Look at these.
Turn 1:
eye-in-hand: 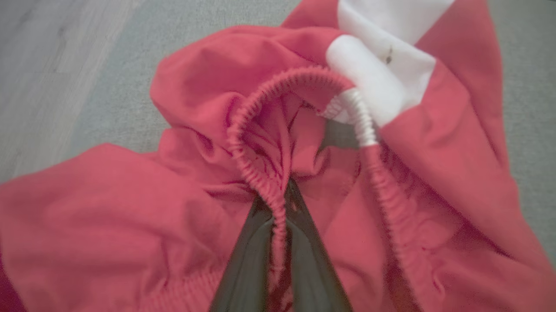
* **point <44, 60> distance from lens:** 610 mm
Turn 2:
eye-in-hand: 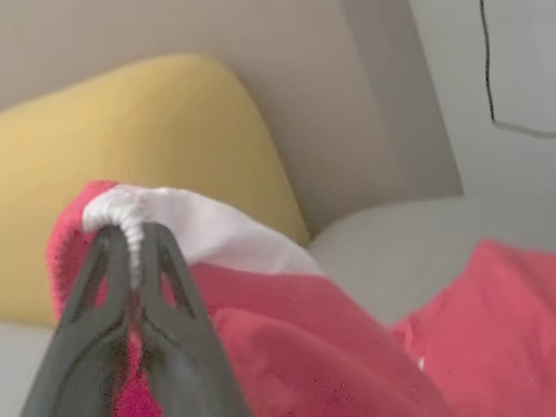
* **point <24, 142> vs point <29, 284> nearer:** Point <24, 142>
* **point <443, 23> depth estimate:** 905 mm
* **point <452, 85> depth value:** 957 mm
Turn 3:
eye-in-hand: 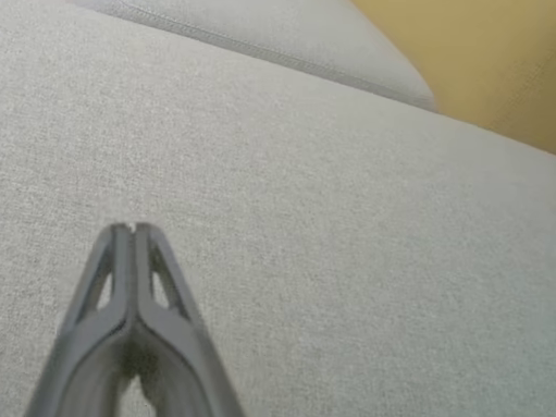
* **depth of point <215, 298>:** 269 mm
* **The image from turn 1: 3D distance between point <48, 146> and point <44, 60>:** 309 mm
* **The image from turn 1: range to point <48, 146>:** 521 mm
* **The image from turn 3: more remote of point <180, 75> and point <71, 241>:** Point <180, 75>
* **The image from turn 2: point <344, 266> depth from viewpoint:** 770 mm
